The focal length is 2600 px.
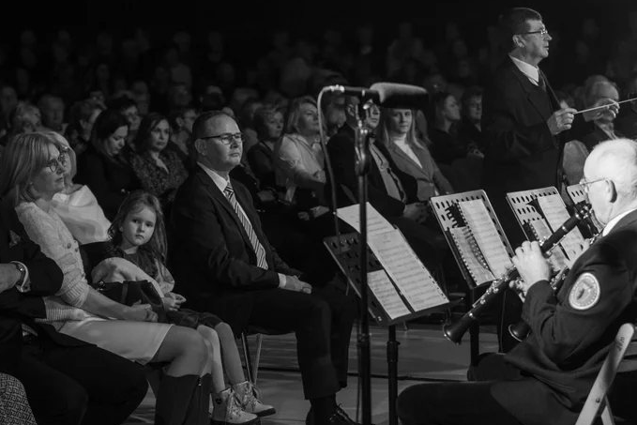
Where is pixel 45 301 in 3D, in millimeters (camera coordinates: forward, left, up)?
(9107, 957, -313)

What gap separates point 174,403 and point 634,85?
7.34 metres

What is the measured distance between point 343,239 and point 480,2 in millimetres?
19012

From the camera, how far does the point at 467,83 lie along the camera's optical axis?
2390cm

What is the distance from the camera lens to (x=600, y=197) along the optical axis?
7.31 meters

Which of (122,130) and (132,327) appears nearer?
(132,327)

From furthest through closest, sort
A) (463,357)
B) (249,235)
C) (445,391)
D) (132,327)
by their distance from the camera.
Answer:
(463,357) > (249,235) > (132,327) > (445,391)

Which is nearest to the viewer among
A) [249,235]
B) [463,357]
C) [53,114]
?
[249,235]

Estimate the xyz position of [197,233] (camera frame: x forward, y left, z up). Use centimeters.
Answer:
(1065, 50, -8)

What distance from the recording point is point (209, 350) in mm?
9437

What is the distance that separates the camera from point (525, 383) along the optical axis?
7.20m

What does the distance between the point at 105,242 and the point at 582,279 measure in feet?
12.2

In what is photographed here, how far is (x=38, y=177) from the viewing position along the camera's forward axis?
9440 millimetres

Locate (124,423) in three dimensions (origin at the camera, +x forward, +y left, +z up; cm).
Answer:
(1134, 85, -92)

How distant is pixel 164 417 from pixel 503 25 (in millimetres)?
3854

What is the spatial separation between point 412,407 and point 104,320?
2.23 metres

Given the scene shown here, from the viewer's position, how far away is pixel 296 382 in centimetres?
1289

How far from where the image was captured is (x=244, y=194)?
447 inches

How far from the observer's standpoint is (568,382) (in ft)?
23.0

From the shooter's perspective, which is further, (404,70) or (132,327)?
(404,70)

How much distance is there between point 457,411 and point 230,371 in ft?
9.80

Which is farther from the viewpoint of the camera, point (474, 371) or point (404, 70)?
point (404, 70)

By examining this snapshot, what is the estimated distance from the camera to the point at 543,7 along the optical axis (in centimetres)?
2595
